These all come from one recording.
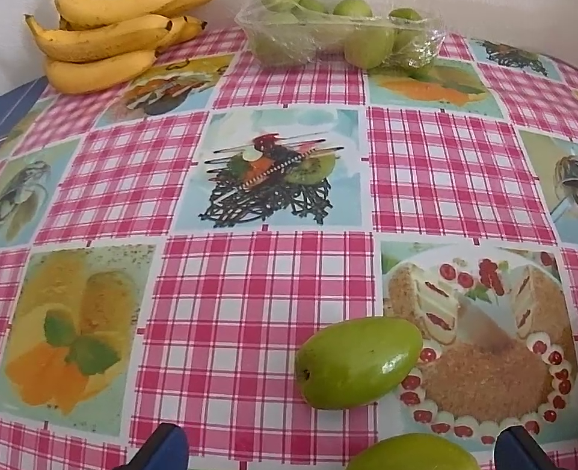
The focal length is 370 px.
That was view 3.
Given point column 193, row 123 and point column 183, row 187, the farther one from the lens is point column 193, row 123.
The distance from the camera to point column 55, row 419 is 161mm.
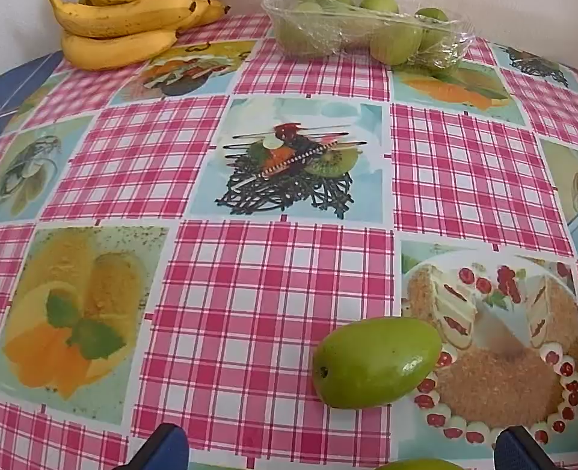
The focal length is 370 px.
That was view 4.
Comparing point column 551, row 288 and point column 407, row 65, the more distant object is point column 407, row 65.
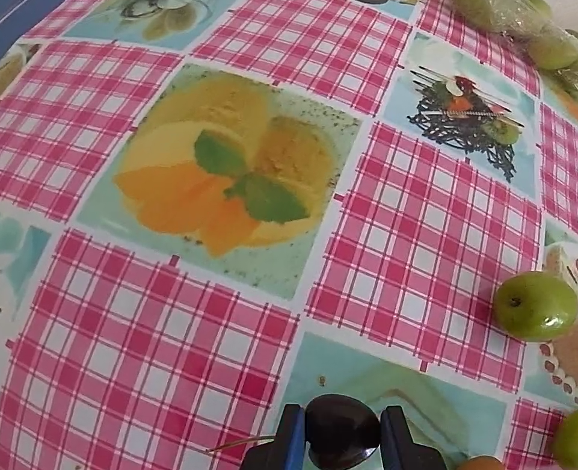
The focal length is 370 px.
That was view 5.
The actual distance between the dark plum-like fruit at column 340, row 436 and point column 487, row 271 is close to 130mm.
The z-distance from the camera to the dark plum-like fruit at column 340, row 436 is 100mm.
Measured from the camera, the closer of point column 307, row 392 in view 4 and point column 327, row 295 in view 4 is point column 307, row 392 in view 4.
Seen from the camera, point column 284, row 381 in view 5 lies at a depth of 144mm.
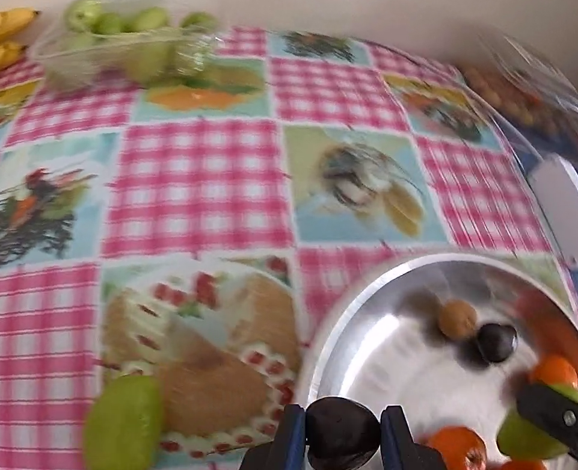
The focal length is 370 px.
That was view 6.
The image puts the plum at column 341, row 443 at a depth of 100mm.
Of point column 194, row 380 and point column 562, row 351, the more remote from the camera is point column 562, row 351.
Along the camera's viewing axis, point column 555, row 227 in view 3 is 201mm out.
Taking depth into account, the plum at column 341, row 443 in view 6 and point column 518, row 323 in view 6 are 192mm apart.
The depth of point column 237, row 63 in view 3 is 347mm.
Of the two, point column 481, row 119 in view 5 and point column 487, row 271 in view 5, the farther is point column 481, row 119 in view 5.
